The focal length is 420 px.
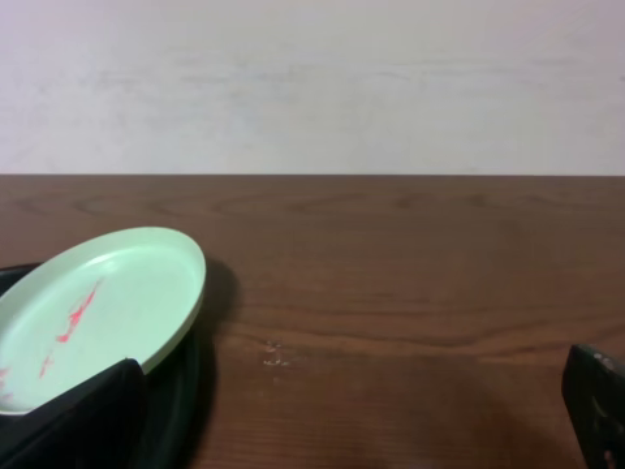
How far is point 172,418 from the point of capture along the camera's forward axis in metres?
0.276

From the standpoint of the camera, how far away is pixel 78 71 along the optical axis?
1.988 ft

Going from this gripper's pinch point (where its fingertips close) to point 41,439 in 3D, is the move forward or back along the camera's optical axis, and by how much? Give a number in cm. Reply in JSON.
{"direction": "back", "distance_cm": 2.7}

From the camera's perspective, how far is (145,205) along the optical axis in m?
0.580

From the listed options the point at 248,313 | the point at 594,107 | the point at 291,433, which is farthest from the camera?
the point at 594,107

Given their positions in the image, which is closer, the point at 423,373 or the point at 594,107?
the point at 423,373

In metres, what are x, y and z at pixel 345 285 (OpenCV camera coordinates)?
(0.032, 0.048, 0.397)

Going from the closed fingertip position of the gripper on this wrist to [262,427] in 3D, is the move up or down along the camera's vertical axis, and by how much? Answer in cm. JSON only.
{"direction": "down", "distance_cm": 9.1}

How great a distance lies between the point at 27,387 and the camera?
31.2cm

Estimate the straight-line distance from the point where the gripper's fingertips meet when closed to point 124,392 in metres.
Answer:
0.046

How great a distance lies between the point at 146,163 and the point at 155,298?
0.367m

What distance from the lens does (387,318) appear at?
1.167ft

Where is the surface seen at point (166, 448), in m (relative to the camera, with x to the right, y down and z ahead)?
(-0.087, 0.128, 0.258)

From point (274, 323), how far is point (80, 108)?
19.14 inches

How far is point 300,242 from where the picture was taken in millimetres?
471

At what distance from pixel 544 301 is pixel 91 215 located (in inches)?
21.12

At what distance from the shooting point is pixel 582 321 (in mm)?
333

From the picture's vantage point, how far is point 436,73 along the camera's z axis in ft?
1.746

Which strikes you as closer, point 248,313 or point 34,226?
point 248,313

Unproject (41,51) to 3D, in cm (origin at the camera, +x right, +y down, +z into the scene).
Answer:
(-37.1, -25.1, 60.0)

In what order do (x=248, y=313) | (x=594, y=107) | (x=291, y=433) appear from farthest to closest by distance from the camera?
1. (x=594, y=107)
2. (x=248, y=313)
3. (x=291, y=433)

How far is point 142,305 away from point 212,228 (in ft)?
0.554

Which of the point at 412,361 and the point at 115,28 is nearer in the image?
the point at 412,361

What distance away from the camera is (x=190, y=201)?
0.579m

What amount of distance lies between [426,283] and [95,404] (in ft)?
1.130

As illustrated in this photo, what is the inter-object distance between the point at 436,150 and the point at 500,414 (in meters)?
0.398

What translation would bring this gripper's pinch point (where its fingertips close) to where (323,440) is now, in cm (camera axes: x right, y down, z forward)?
(0.1, 9.5, 17.0)
